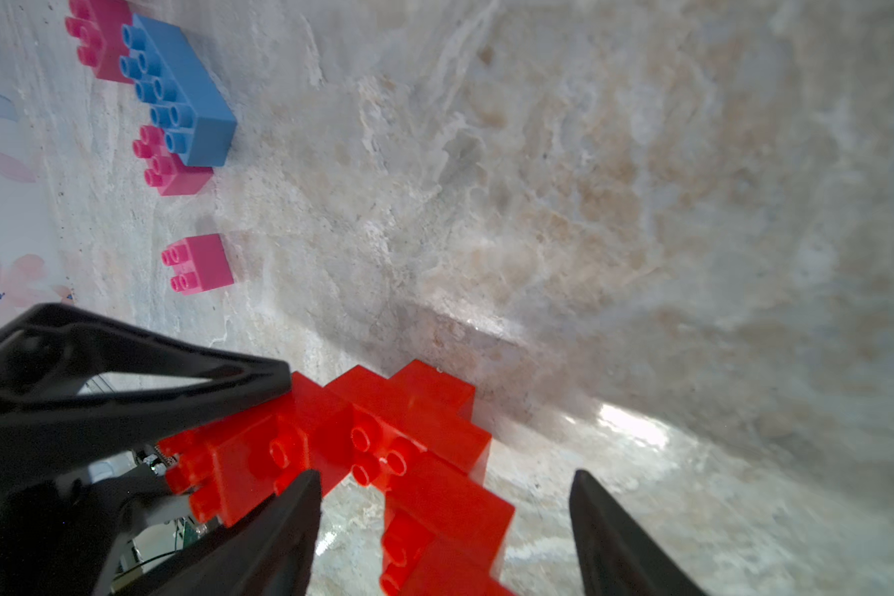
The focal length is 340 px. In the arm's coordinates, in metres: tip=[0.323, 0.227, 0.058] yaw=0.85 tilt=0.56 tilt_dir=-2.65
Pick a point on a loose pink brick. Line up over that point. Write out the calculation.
Loose pink brick: at (199, 263)
Going straight down, the gripper lands at: (454, 488)
Offset right in the image ≈ -0.196 m
Offset up in the image ≈ 0.035 m
Image right, in the arm's axes = (cos(yaw), sin(yaw)) = (cos(0.85), sin(0.85)) = (0.660, 0.751)
Image up, in the arm's axes = (-sin(yaw), cos(yaw)) = (-0.751, 0.660)
Move = offset right · image right + offset up · image up = -0.196 · (0.660, 0.751) + 0.035 · (-0.751, 0.660) = (-0.156, -0.124) m
New position = tip + move = (0.323, 0.227) + (-0.156, -0.124) = (0.167, 0.103) m
Length of the move = √((-0.156)² + (-0.124)²) = 0.199 m
Already lined up (within 0.02 m)? 0.199 ≥ 0.02, so no
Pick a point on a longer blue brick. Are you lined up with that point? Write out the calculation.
Longer blue brick: at (179, 94)
Going straight down, the gripper lands at: (454, 488)
Offset right in the image ≈ -0.170 m
Offset up in the image ≈ 0.118 m
Image right, in the arm's axes = (cos(yaw), sin(yaw)) = (cos(0.85), sin(0.85)) = (0.660, 0.751)
Image up, in the arm's axes = (-sin(yaw), cos(yaw)) = (-0.751, 0.660)
Move = offset right · image right + offset up · image up = -0.170 · (0.660, 0.751) + 0.118 · (-0.751, 0.660) = (-0.201, -0.050) m
New position = tip + move = (0.323, 0.227) + (-0.201, -0.050) = (0.122, 0.177) m
Length of the move = √((-0.201)² + (-0.050)²) = 0.207 m
Lined up (within 0.02 m)? 0.207 ≥ 0.02, so no
